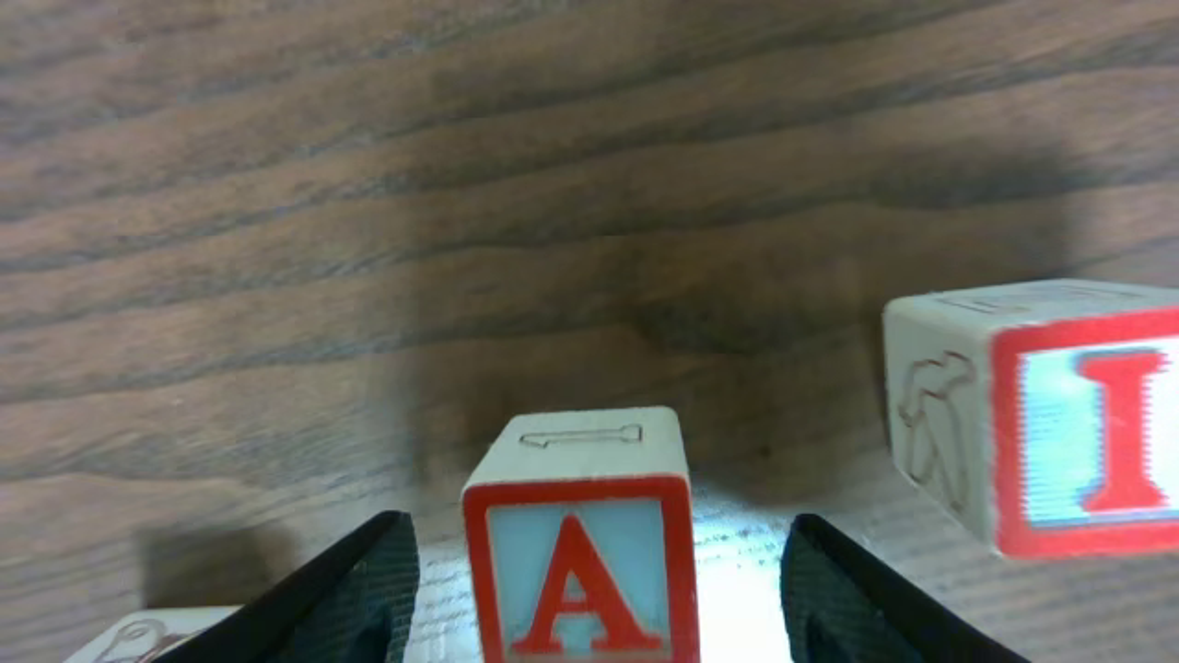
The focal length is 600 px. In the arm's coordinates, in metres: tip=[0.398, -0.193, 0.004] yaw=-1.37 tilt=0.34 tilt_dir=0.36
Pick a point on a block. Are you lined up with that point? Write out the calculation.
Block: pixel (575, 490)
Going straight down, the gripper lands at: (587, 543)
Gap right in the picture ≈ 0.000 m
Gap up in the picture ≈ 0.016 m
Picture right, in the arm's axes = (cos(yaw), sin(yaw)) = (cos(-1.37), sin(-1.37)) = (0.199, -0.980)
Picture up, in the arm's axes = (-sin(yaw), cos(yaw)) = (0.980, 0.199)
Move = gap right × picture right + gap up × picture up = 0.000 × (0.199, -0.980) + 0.016 × (0.980, 0.199) = (0.016, 0.003) m
Target = tip + move = (0.398, -0.193) + (0.016, 0.003) = (0.414, -0.190) m
Distance to move = √(0.016² + 0.003²) = 0.016 m
Lined up (within 0.02 m)? 0.016 < 0.02, so yes
